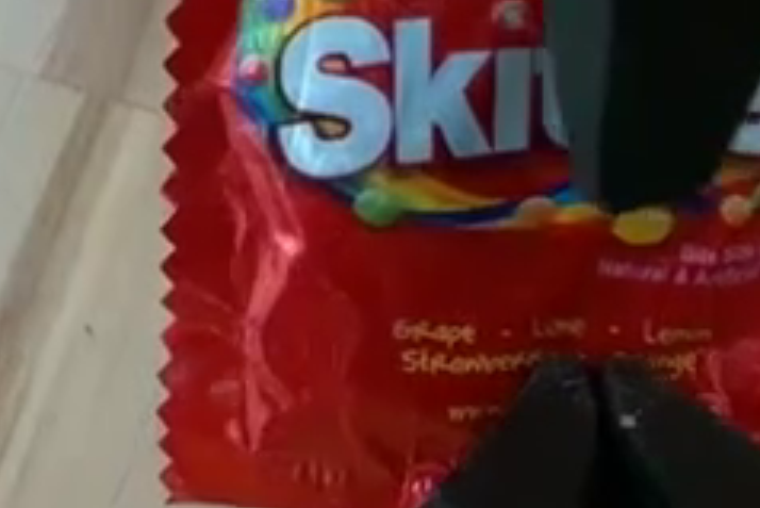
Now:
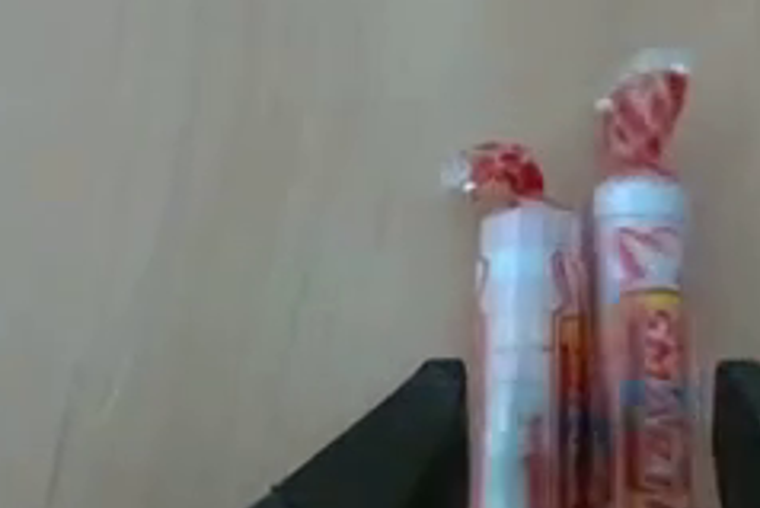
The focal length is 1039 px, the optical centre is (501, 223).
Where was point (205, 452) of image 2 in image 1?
hidden
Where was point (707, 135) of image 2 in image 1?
out of view
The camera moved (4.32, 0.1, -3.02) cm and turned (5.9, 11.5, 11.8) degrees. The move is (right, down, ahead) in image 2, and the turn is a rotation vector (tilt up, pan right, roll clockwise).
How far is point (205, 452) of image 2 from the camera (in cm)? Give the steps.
Match in image 1: hidden, so can't triangulate
Estimated depth: about 12.5 cm
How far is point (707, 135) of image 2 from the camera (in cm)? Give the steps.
Match in image 1: out of view, so can't triangulate
Estimated depth: about 13.9 cm
